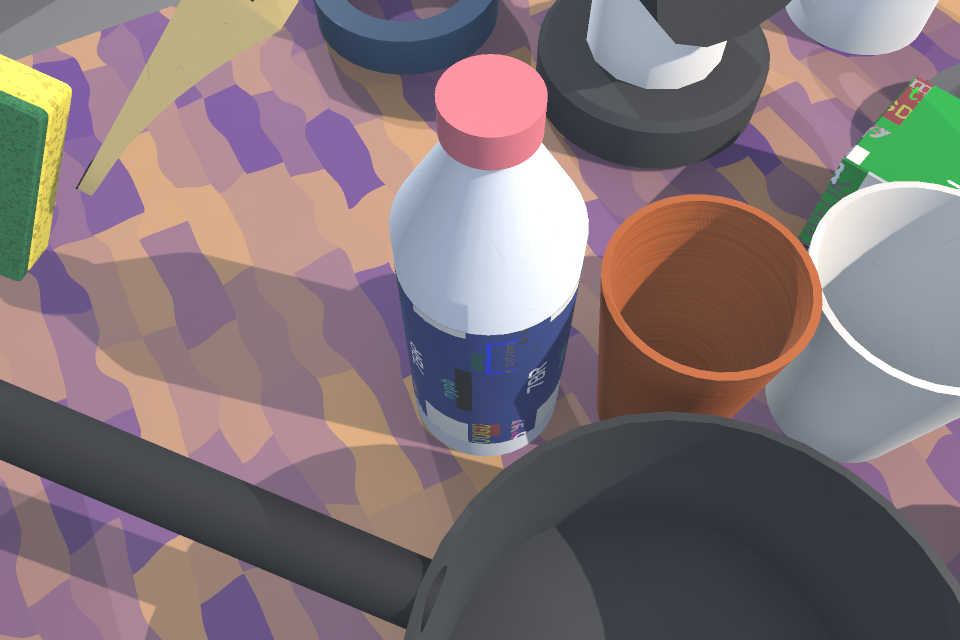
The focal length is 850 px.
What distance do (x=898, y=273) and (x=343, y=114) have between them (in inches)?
11.39

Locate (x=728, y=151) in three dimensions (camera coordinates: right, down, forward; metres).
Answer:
(0.133, -0.090, 0.457)

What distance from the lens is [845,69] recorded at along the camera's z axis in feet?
1.60

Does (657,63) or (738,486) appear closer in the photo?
(738,486)

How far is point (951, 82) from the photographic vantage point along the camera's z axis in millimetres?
449

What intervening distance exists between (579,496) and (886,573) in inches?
4.25

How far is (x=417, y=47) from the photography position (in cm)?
46.8

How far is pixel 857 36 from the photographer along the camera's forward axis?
0.48 meters

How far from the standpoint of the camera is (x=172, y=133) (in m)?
0.46

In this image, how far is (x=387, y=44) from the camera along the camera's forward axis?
0.47m

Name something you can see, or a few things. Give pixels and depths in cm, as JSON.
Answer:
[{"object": "cup", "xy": [890, 313], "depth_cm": 37.2}]

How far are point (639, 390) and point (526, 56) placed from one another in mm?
258

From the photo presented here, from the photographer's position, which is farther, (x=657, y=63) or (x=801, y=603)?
(x=657, y=63)

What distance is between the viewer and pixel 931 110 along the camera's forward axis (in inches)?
14.77

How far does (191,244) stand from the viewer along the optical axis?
42.6cm

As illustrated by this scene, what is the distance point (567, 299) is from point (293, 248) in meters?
0.19

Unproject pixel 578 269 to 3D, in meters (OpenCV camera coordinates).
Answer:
(0.032, -0.016, 0.275)
